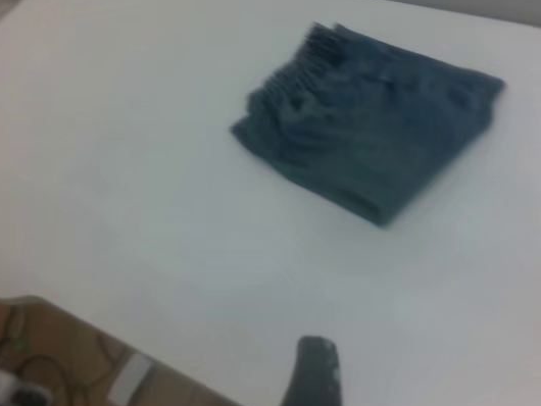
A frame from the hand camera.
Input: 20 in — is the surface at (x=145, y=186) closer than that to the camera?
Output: Nope
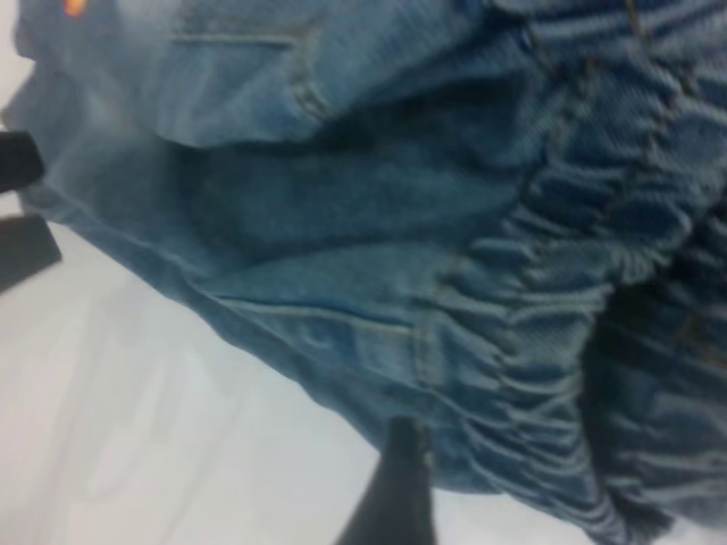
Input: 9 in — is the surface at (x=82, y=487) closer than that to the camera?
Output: Nope
